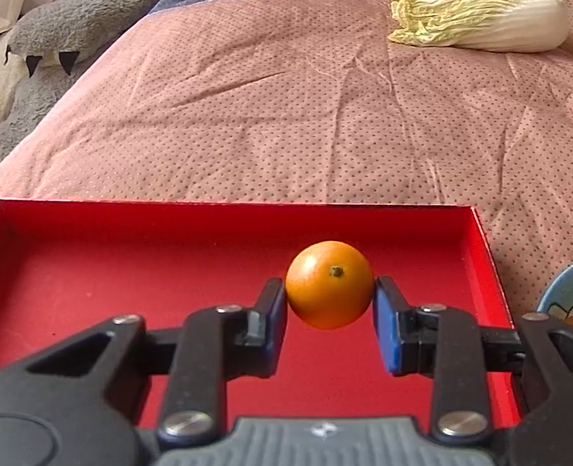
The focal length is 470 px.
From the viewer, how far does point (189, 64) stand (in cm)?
44.9

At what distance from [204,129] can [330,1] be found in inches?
10.78

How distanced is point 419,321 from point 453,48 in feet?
1.44

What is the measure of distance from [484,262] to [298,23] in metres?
0.37

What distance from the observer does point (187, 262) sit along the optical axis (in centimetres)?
29.8

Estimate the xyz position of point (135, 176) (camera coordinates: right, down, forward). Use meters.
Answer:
(-0.119, -0.042, 0.353)

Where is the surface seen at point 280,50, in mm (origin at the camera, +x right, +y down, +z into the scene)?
(-8, -192, 470)

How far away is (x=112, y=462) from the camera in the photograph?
0.06m

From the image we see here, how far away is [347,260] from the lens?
0.14 metres

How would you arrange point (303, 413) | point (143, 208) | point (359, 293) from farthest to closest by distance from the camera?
point (143, 208), point (303, 413), point (359, 293)

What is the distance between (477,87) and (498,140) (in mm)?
78

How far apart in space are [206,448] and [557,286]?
263mm

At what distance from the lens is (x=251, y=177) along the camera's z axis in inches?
13.94

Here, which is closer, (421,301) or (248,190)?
(421,301)

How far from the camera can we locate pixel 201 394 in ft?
0.23

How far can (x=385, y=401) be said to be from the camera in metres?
0.24

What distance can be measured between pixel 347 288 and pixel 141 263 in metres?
0.20

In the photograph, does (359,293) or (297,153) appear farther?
(297,153)

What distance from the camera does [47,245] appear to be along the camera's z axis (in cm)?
30.7

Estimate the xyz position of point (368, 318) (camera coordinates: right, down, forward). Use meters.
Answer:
(0.047, 0.051, 0.269)

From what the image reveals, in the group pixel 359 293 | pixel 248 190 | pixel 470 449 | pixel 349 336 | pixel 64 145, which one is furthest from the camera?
pixel 64 145

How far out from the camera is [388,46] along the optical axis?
0.47 m
